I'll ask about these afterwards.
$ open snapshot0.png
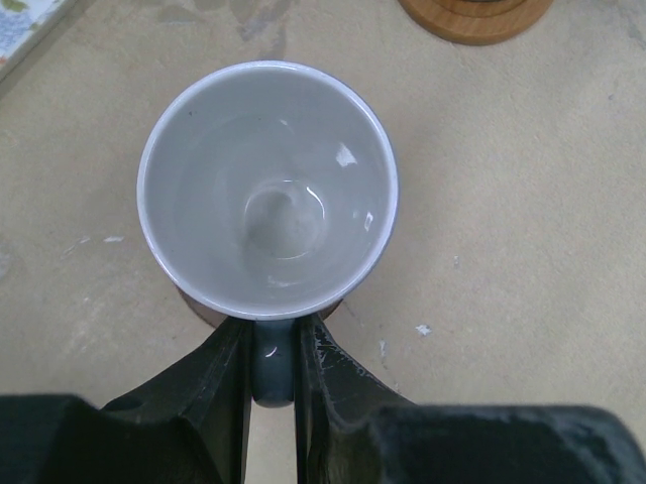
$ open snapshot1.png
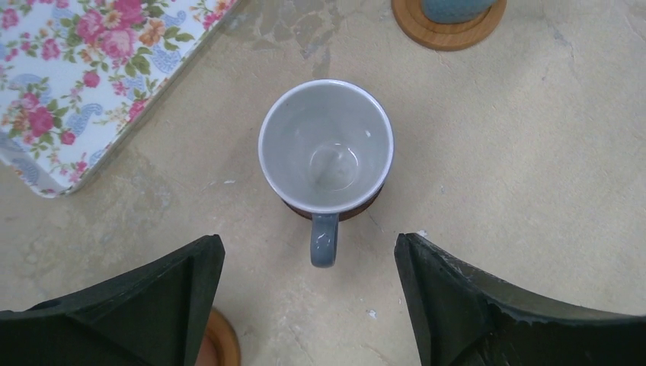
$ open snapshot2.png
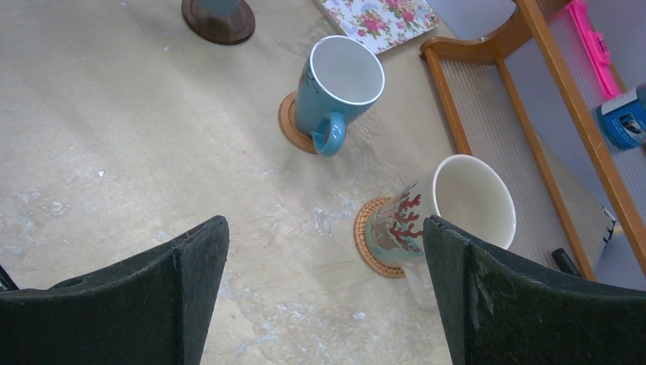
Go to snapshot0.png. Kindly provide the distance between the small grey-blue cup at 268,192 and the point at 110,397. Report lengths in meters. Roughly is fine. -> 0.13 m
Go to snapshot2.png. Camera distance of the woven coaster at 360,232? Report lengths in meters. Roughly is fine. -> 0.39 m
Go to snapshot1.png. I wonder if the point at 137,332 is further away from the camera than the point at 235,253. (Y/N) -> N
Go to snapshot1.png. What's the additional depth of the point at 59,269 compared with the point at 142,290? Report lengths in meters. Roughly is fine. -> 0.18 m
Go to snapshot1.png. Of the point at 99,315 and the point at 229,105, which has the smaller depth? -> the point at 99,315
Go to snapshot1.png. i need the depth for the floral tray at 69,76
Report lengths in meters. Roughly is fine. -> 0.28 m
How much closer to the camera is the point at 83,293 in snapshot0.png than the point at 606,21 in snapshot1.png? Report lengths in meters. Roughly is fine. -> 0.05 m
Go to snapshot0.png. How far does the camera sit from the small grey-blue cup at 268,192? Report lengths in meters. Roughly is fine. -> 0.15 m
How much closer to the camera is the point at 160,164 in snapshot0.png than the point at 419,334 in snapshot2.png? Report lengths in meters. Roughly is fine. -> 0.27 m
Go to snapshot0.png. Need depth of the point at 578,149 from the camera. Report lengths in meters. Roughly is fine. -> 0.23 m
